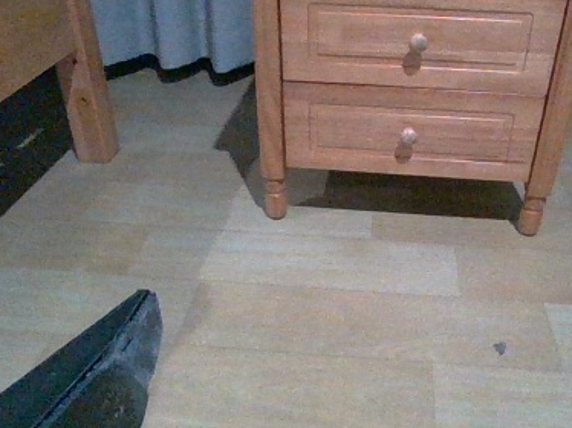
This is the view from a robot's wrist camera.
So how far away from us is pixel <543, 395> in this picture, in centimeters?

68.3

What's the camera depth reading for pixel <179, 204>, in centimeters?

104.5

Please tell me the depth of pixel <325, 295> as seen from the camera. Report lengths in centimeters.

84.4

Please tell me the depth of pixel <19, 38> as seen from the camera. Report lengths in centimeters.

84.7

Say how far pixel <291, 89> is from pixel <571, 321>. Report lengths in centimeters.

49.3

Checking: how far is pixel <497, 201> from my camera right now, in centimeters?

102.5

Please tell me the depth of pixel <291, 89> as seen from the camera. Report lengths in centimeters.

85.4

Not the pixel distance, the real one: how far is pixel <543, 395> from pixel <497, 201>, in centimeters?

41.8

